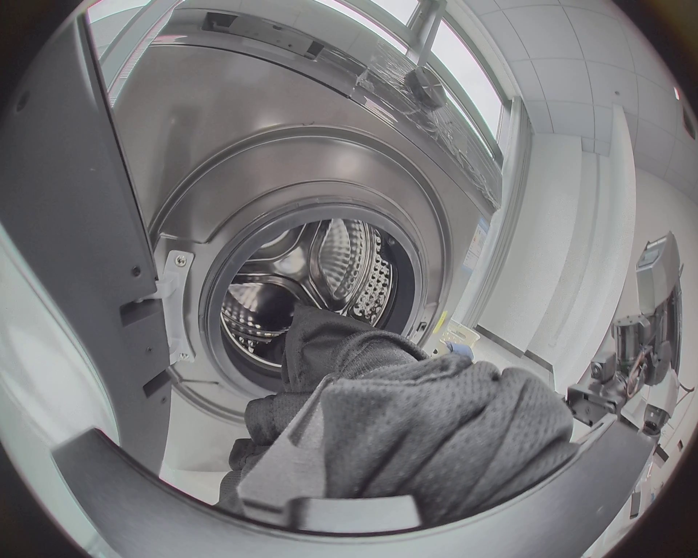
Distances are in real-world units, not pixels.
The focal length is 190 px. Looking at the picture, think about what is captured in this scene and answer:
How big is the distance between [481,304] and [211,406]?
91.08 inches

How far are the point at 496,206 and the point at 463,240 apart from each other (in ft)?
0.418

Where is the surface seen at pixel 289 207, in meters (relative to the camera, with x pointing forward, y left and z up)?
(0.163, 0.055, 0.065)

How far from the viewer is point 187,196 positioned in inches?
4.73

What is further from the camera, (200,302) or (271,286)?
(271,286)

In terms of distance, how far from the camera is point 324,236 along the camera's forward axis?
1.616ft

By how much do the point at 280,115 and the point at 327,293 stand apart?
485 mm

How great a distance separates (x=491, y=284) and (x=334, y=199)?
7.389 feet

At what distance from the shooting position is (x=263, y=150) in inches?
5.29

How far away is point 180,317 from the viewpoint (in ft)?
0.488

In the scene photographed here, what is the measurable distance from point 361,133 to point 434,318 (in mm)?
338

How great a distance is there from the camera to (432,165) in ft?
0.695

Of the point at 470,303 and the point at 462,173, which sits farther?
the point at 470,303

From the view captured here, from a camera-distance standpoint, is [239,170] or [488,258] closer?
[239,170]

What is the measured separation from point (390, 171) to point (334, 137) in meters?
0.076

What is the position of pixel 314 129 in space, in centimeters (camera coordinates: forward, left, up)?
(14.3, 3.1, 13.5)

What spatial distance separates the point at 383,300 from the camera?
1.252 feet

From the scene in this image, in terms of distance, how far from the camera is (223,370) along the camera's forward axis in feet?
0.622

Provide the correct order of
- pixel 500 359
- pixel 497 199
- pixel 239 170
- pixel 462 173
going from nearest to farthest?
pixel 239 170
pixel 462 173
pixel 497 199
pixel 500 359

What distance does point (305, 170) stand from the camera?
160 millimetres

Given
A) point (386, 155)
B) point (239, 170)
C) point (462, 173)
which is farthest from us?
point (462, 173)

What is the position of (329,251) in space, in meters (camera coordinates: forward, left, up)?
(0.527, 0.054, 0.074)

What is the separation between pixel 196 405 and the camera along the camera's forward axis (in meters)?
0.180
